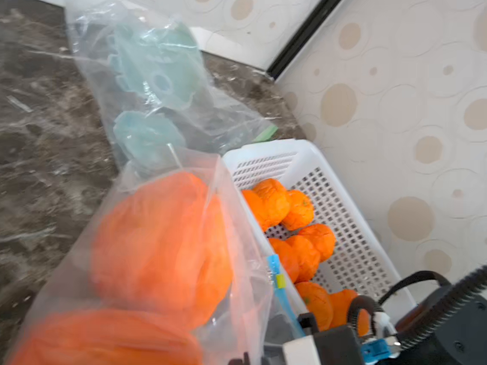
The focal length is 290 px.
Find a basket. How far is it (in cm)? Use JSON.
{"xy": [360, 269], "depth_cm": 50.8}
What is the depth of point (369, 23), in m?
0.721
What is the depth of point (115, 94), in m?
0.427
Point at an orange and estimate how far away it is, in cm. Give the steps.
Position in the image: (318, 233)
Edges: (309, 225), (332, 253)
Apparent size = sqrt((332 - 309)**2 + (253 - 225)**2) = 36 px
Actual size ~ 5.8 cm
Distance = focal length * actual size / apparent size = 290 * 5.8 / 36 = 46.7 cm
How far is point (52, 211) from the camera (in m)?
0.304
